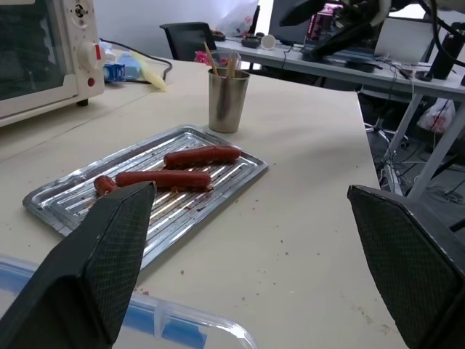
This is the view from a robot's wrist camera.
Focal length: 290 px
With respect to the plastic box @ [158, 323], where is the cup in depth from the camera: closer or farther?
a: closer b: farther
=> b: farther
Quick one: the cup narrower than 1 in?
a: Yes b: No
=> b: No
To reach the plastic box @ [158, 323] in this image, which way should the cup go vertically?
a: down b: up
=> a: down
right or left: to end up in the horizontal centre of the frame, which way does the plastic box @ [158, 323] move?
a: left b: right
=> b: right
